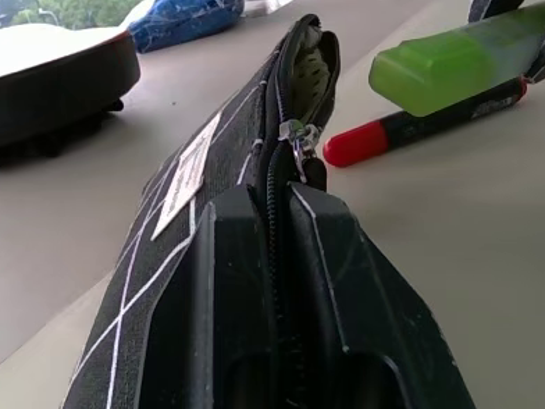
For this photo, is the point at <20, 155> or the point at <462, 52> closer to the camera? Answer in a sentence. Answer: Of the point at <462, 52> and the point at <20, 155>, the one nearer the lens is the point at <462, 52>.
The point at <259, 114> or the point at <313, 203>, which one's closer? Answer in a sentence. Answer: When the point at <313, 203> and the point at <259, 114> are compared by distance to the camera, the closer is the point at <313, 203>.
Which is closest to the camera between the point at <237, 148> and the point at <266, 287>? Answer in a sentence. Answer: Looking at the point at <237, 148> and the point at <266, 287>, what sits nearer the lens is the point at <266, 287>.
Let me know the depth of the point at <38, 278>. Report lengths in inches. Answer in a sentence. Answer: The distance from the camera to the point at <38, 278> is 10 inches.
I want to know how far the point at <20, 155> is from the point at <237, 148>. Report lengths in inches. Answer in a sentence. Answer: The 3D distance between the point at <20, 155> and the point at <237, 148> comes to 14 inches.
